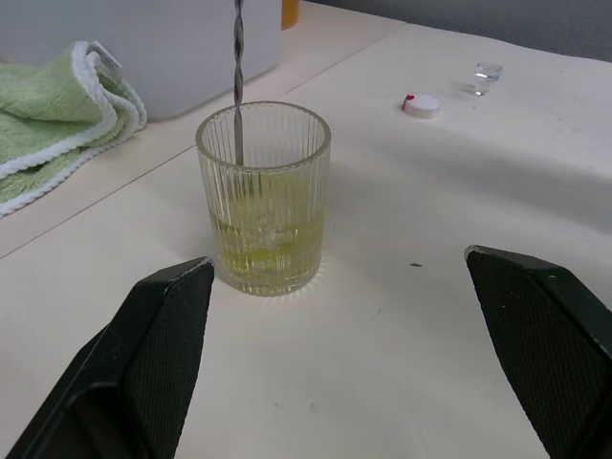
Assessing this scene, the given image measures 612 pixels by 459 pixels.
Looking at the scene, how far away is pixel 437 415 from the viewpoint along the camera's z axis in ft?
0.562

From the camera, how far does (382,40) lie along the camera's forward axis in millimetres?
574

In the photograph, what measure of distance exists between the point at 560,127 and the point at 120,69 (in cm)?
43.2

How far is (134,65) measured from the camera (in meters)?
0.329

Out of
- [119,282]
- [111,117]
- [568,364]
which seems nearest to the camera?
[568,364]

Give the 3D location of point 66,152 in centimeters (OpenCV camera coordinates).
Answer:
(-19.9, -6.2, 31.0)

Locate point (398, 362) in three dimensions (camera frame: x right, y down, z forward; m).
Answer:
(0.048, 0.070, 0.193)

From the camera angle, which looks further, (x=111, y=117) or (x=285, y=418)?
(x=111, y=117)

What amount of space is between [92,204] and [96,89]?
8.7 centimetres

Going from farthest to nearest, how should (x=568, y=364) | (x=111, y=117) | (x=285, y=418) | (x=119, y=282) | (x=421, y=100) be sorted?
(x=421, y=100) → (x=111, y=117) → (x=119, y=282) → (x=285, y=418) → (x=568, y=364)

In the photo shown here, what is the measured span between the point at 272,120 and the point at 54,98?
19.1 centimetres

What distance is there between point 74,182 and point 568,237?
0.383 metres

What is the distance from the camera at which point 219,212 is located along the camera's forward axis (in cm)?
19.1

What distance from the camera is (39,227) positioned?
0.268m

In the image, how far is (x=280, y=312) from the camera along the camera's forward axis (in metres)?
0.217

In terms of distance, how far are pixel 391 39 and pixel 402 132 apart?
0.288 metres

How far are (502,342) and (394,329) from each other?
0.127m

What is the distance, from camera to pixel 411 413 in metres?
0.173

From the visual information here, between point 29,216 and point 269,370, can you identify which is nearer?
point 269,370

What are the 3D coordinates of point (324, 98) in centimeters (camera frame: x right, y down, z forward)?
(2.1, -14.5, 42.3)

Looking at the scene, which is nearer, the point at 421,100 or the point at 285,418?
the point at 285,418

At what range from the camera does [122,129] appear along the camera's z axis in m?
0.338

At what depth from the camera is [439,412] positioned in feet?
0.565
